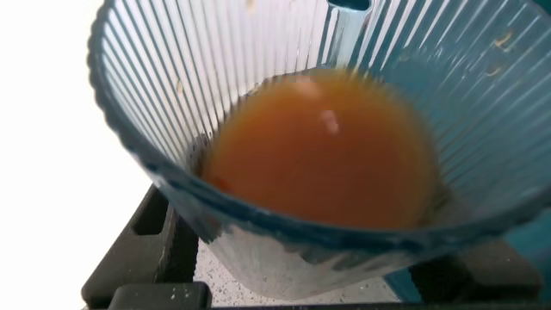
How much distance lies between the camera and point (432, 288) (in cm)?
8.0

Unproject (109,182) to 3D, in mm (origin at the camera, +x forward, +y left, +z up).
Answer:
(323, 187, -33)

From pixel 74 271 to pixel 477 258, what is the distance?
1.338 feet

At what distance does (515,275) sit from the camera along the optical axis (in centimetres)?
6.6

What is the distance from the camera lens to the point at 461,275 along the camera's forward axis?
7.1cm

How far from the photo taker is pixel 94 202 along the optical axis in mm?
324

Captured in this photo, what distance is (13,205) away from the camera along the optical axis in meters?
0.30

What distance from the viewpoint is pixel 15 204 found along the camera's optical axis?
0.996 ft

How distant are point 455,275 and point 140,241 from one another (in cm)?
8.5

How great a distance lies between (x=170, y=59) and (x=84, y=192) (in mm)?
284

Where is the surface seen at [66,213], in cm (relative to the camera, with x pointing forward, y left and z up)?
(31.8, 23.5, -6.8)

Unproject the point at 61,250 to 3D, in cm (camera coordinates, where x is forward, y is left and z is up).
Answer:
(32.5, 24.6, -11.4)

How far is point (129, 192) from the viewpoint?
13.11 inches

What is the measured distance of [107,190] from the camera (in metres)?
0.32

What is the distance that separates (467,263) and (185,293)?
70mm

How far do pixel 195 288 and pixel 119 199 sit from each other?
31.5 centimetres

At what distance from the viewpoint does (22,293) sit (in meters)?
0.33
